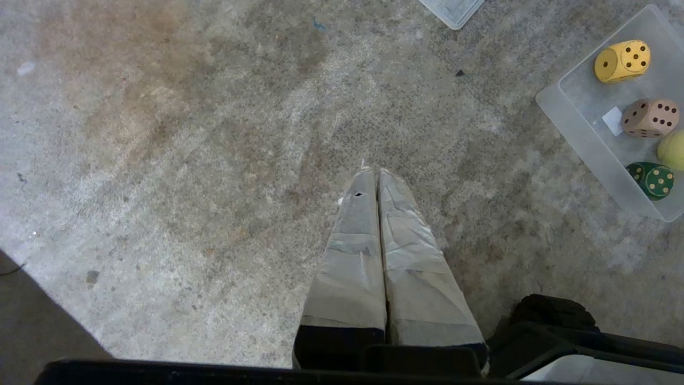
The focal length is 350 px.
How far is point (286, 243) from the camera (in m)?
0.565
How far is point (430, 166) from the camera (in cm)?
56.7
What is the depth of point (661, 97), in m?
0.557
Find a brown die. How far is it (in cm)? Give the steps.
Position in the image: (652, 115)
Endpoints: (650, 99), (650, 137)
Size in pixels = 137 - 99 = 38 px
Actual size ≈ 6.0 cm
Distance from the camera = focal length * actual size / size in pixels = 350 * 6.0 / 38 = 55.3 cm
